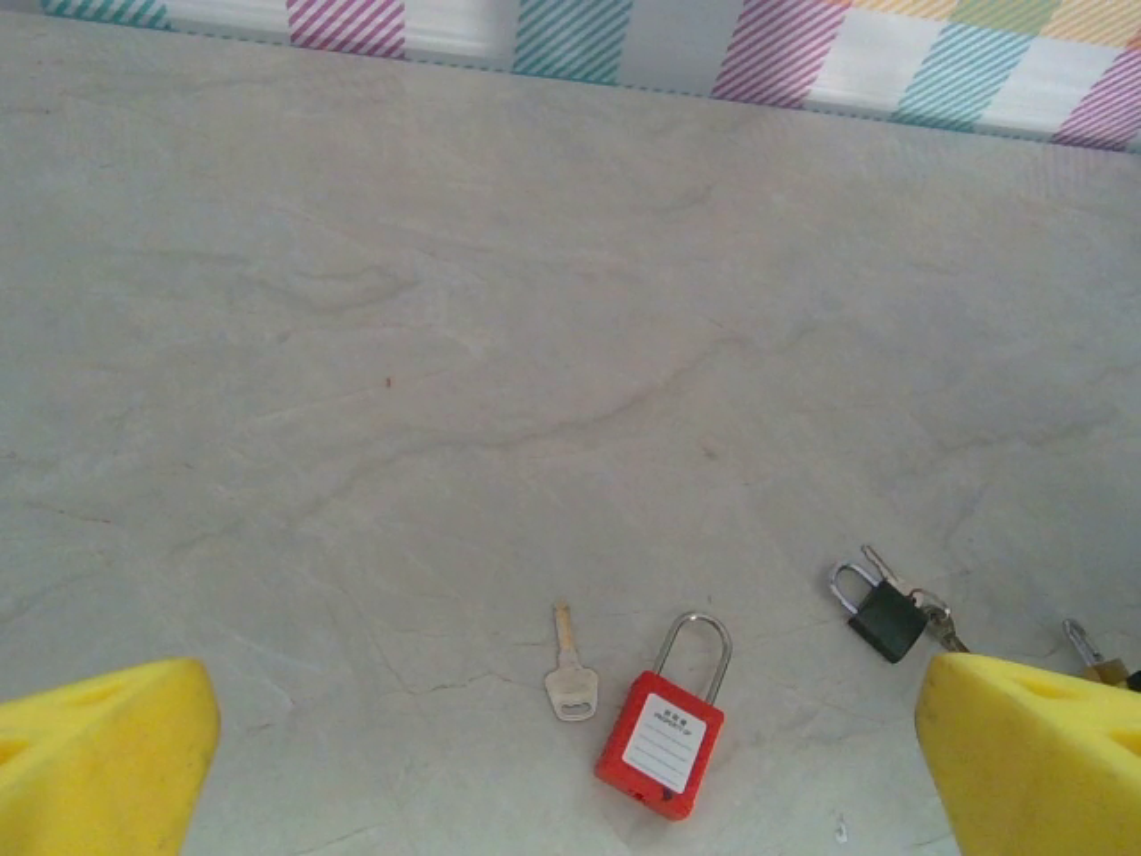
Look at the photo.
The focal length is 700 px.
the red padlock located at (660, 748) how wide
About 0.040 meters

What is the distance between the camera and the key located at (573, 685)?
About 0.309 meters

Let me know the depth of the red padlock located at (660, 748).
About 0.283 meters

